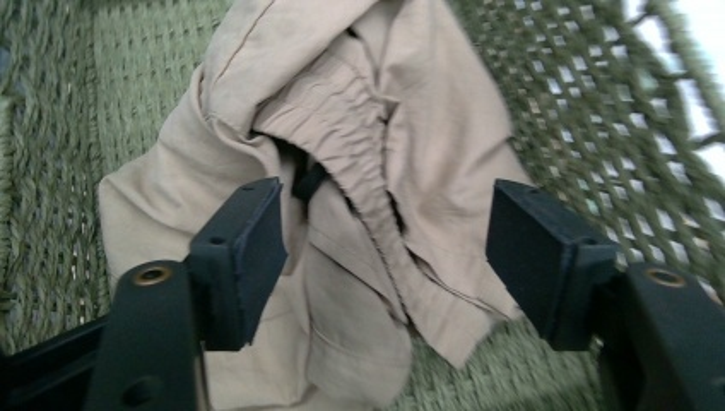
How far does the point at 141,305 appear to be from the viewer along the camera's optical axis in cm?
6.3

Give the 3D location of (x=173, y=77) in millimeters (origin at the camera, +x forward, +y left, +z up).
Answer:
(235, 120, 81)

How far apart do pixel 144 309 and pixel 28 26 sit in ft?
0.685

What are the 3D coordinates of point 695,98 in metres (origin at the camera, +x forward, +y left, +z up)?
(0.122, -0.111, 0.035)

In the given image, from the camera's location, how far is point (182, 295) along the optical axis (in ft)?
0.214

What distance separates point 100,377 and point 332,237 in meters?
0.099

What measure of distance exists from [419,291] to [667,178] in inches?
4.06

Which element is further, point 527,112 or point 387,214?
point 527,112

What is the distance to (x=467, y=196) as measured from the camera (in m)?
0.174

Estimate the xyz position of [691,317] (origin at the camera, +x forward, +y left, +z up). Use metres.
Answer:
(0.058, -0.053, -0.018)

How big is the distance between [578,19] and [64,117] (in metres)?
0.258

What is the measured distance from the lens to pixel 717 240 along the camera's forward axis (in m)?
0.124

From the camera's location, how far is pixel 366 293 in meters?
0.150

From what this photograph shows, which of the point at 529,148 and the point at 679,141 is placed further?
the point at 529,148

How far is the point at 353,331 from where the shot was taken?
0.155 m

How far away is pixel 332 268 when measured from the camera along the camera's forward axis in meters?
0.150

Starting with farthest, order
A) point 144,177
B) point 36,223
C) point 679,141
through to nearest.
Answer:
1. point 144,177
2. point 36,223
3. point 679,141

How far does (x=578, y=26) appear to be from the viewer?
160 mm

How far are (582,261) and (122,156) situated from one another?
244mm

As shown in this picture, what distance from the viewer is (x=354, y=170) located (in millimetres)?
144

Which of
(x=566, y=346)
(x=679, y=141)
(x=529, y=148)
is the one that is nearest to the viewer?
(x=566, y=346)

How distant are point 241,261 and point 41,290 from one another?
14.6 centimetres

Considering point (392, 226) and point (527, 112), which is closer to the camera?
point (392, 226)
